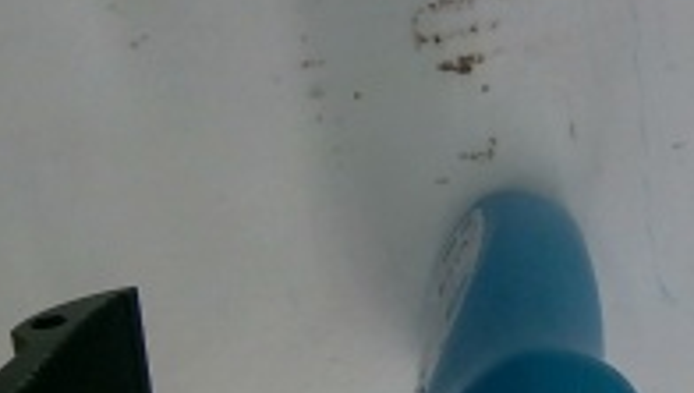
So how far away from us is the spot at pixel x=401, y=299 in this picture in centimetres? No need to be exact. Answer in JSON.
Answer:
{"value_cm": 31}
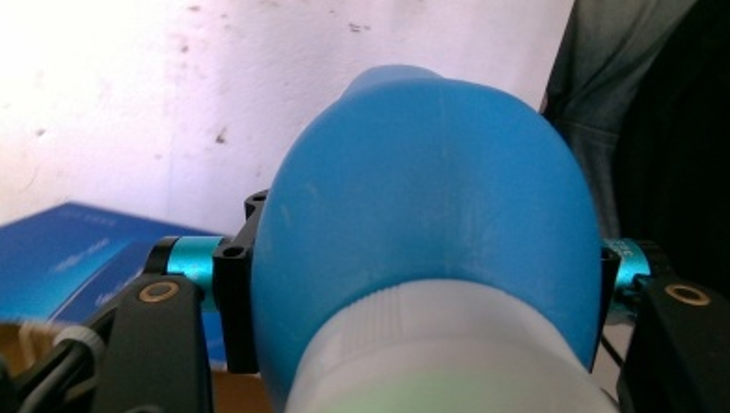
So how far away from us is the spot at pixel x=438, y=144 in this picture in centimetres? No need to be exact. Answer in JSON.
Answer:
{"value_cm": 7}
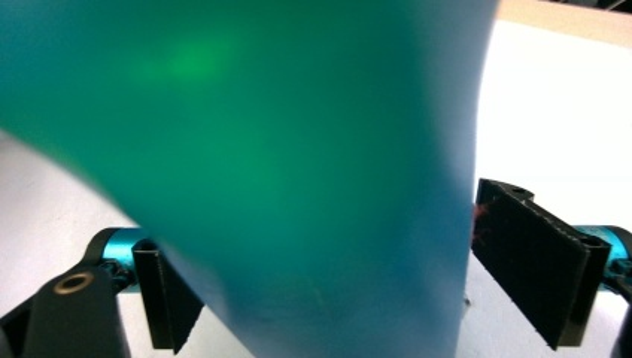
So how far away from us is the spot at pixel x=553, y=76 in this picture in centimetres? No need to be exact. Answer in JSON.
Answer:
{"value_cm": 23}
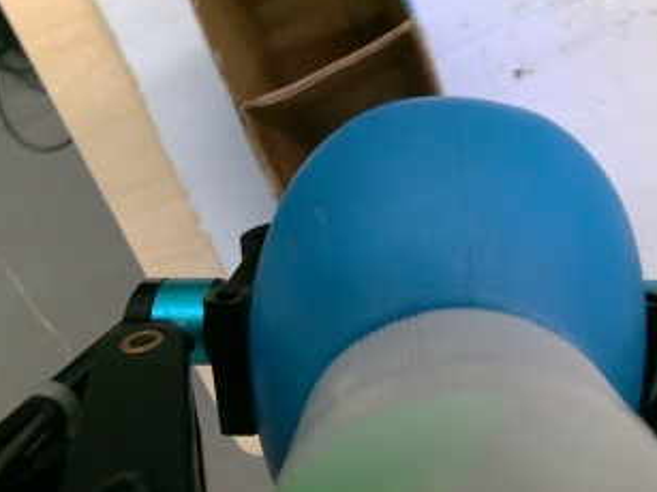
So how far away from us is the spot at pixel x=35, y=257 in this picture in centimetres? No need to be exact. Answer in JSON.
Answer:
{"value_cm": 125}
